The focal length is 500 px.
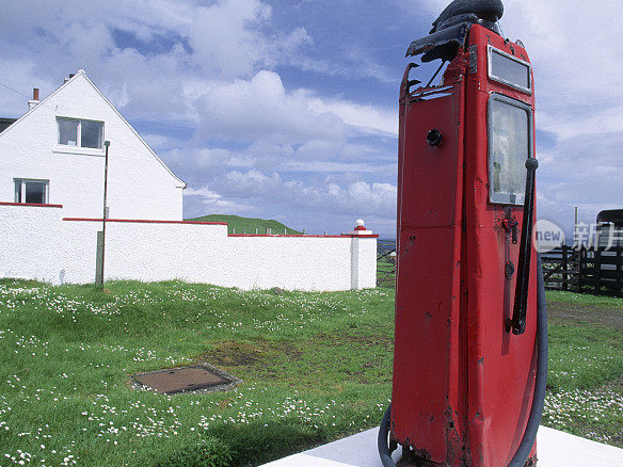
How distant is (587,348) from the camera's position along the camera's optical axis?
8.86m

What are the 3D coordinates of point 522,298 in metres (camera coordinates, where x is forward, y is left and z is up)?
(2.76, -1.19, -0.36)

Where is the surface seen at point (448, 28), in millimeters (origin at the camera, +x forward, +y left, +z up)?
(2859, -793, 1184)

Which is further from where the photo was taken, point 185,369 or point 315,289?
point 315,289

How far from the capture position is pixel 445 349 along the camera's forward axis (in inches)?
106

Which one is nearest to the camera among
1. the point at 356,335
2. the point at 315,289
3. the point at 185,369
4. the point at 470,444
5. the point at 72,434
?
the point at 470,444

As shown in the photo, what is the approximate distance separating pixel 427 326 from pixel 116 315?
822 cm

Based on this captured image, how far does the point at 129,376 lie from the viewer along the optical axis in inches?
261

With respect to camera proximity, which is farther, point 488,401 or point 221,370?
point 221,370

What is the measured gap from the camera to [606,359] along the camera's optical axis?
7914 mm

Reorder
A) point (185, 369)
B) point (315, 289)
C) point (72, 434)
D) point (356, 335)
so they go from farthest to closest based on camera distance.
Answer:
point (315, 289) → point (356, 335) → point (185, 369) → point (72, 434)

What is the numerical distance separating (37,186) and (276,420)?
16623mm

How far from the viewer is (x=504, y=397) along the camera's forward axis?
280cm

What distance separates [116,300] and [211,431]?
7033 millimetres

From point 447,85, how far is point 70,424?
4.26 m

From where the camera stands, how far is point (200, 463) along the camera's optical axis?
3.97 meters

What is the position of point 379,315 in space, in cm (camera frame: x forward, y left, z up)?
(1247, -171, -204)

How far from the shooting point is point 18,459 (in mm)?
3907

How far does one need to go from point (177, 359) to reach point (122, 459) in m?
3.77

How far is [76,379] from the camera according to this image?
623 cm

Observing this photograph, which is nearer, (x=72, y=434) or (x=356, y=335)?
(x=72, y=434)

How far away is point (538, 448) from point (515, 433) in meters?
0.67

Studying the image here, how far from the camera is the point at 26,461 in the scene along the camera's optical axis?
3839 millimetres
